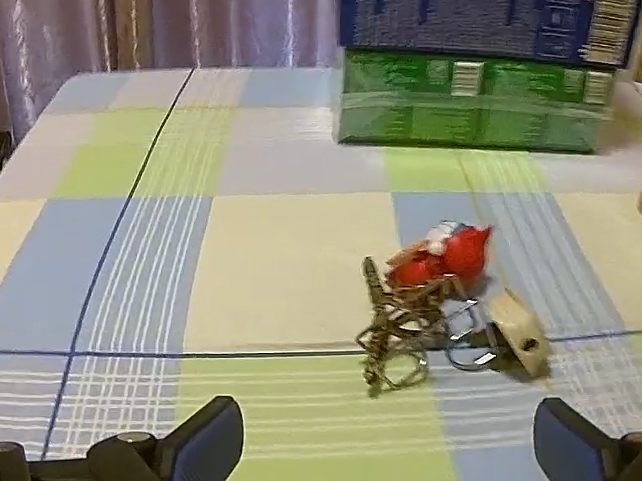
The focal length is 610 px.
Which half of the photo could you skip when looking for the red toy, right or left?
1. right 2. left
2. left
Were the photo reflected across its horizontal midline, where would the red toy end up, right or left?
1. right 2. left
1. right
